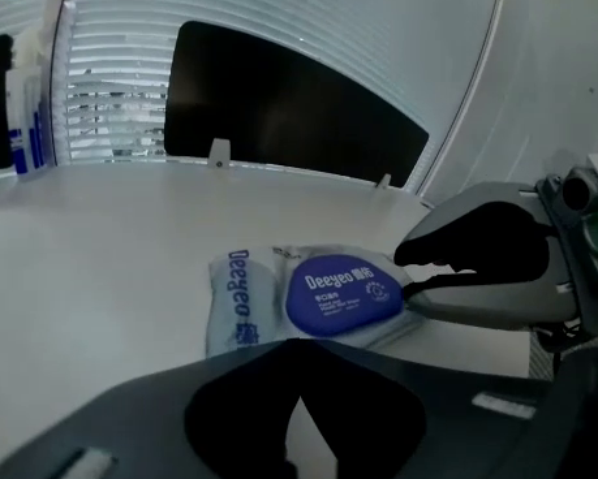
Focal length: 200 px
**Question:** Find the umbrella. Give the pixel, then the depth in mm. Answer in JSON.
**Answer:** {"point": null, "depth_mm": null}

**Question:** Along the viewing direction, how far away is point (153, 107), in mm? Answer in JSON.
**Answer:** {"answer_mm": 269}

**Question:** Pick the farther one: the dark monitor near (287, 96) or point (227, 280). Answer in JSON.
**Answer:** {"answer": "dark monitor near (287, 96)"}

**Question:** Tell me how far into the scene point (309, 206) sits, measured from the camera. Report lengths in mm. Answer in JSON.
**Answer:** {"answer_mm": 329}

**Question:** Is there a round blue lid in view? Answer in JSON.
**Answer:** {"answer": true}

